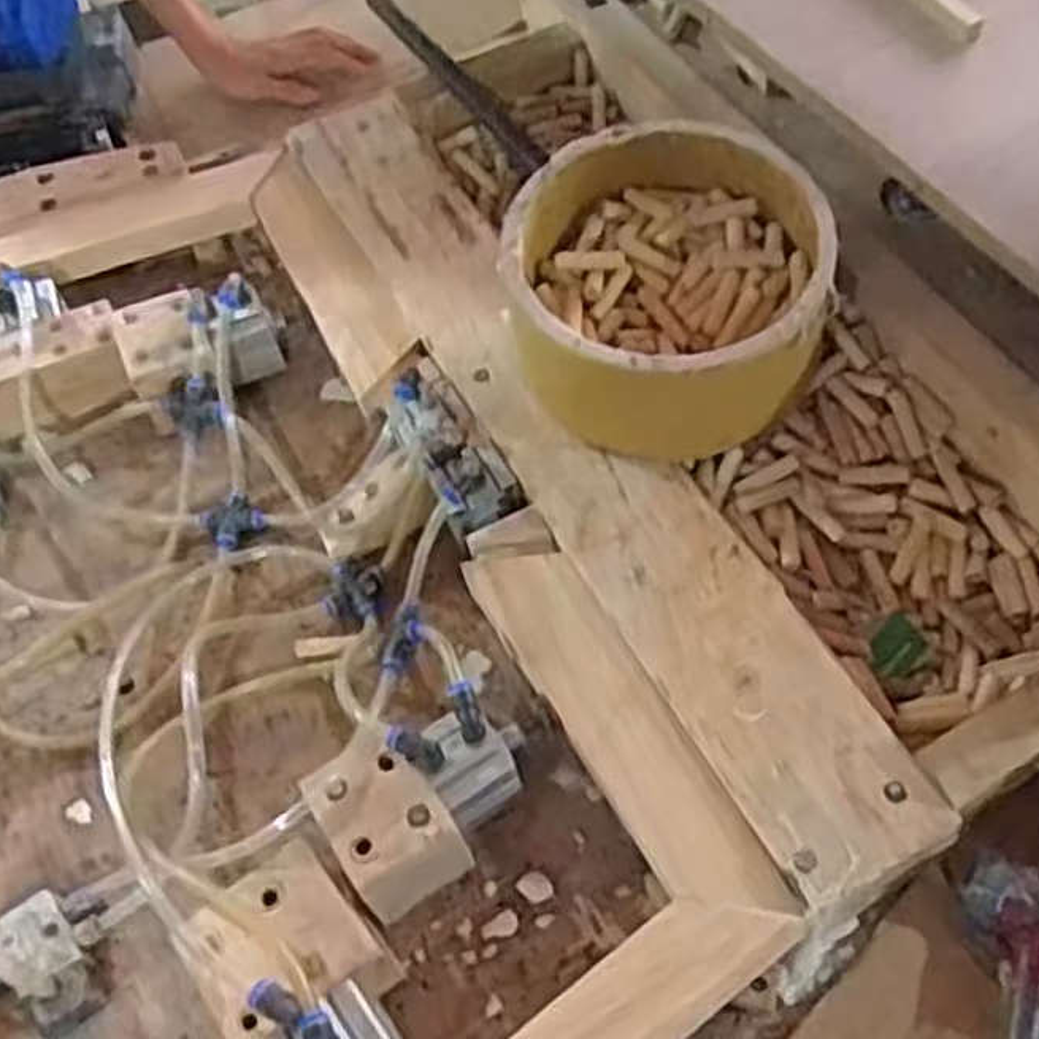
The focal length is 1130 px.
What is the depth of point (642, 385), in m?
0.718
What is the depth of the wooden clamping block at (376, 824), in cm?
65.3
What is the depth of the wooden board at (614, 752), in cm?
69.6
